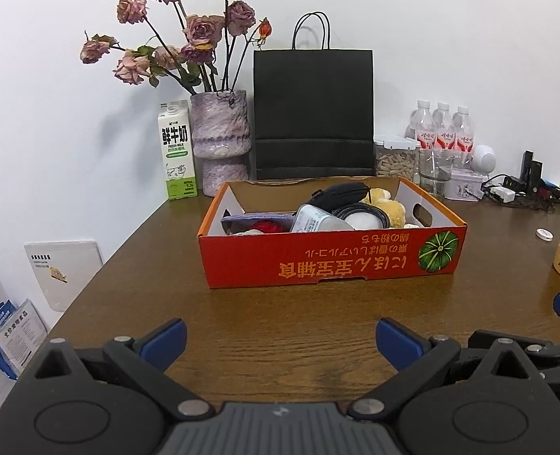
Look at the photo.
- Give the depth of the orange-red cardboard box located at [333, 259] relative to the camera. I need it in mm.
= 337
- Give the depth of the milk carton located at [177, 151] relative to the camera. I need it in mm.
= 655
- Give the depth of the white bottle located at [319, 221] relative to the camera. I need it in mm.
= 361
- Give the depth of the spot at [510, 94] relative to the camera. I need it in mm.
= 626
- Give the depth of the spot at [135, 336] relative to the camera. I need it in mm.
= 278
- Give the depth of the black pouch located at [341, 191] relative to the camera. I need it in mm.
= 408
